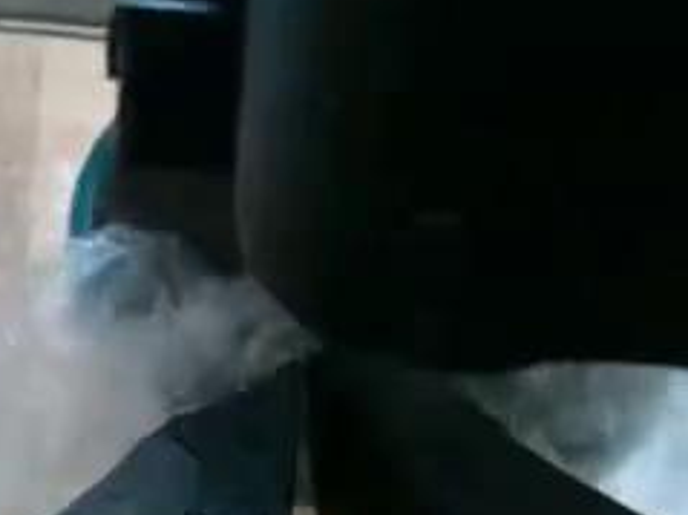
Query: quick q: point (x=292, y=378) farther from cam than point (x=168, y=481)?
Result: Yes
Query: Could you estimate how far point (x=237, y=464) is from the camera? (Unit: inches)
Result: 2.8 inches
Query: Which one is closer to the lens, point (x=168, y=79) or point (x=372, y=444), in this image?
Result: Point (x=372, y=444)
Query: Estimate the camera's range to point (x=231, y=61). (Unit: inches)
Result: 4.0 inches
